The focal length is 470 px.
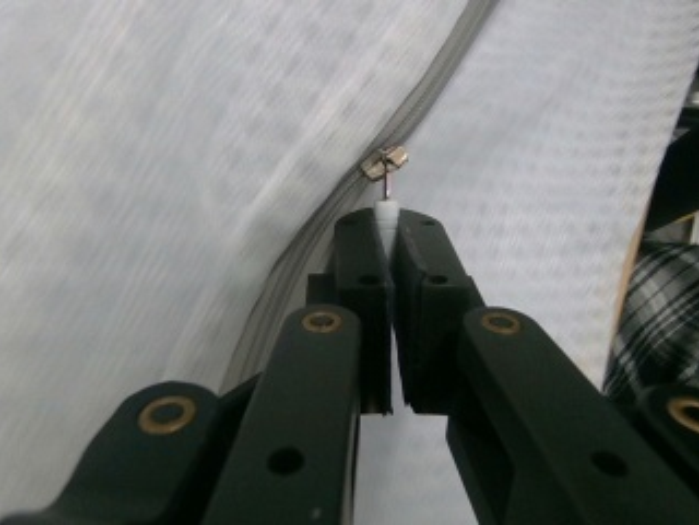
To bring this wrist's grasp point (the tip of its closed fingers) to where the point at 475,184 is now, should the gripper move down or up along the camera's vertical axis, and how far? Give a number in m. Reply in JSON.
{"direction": "up", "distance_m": 0.033}

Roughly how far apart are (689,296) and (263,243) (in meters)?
0.270

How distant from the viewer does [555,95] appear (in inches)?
7.15

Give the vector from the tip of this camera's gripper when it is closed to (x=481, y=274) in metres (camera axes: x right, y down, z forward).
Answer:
(0.033, -0.003, 0.043)

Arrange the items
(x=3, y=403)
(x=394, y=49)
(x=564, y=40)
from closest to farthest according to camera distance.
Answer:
(x=3, y=403) < (x=394, y=49) < (x=564, y=40)

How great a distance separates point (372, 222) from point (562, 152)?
4.23 inches

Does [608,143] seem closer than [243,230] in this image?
No

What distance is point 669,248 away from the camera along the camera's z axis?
297mm

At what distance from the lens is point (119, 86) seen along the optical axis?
0.420ft

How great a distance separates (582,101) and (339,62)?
4.13 inches

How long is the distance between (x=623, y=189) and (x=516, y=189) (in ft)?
0.178

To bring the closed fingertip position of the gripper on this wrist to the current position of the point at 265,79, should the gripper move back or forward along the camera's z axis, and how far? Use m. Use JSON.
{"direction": "forward", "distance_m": 0.028}

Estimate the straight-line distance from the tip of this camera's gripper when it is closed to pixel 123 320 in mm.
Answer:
72

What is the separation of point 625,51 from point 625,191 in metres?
0.062

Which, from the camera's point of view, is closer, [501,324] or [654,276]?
[501,324]

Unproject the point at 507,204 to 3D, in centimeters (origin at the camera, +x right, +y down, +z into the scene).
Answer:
(5.5, -2.0, 16.3)

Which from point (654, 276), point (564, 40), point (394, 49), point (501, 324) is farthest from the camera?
point (654, 276)

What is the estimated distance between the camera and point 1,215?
0.374ft

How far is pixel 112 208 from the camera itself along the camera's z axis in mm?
124

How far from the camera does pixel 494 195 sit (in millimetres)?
162

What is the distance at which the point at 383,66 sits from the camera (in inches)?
5.78

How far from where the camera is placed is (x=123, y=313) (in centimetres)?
12.4

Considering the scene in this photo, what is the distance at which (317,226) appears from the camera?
13.0cm

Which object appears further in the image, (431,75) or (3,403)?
(431,75)

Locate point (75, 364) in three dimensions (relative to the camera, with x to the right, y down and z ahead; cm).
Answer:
(-6.9, 2.5, 11.8)

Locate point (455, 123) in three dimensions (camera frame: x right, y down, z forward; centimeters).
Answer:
(3.6, -4.7, 16.1)

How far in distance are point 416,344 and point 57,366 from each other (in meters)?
0.091
